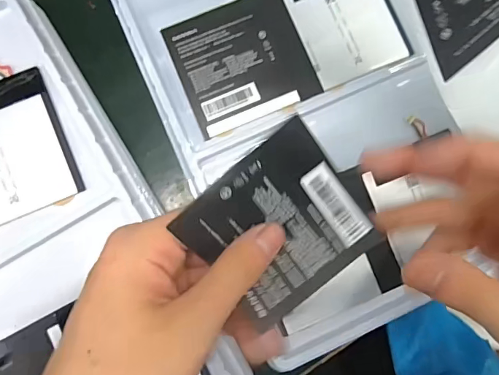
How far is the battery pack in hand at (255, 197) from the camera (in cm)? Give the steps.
Opposite edges: (185, 247), (316, 138)
Physical size ~ 8.4 cm
Size in pixels = sqrt((316 - 185)**2 + (247 - 138)**2) = 170 px
Focal length ~ 420 px
Distance = focal length * physical size / size in pixels = 420 * 8.4 / 170 = 20.8 cm
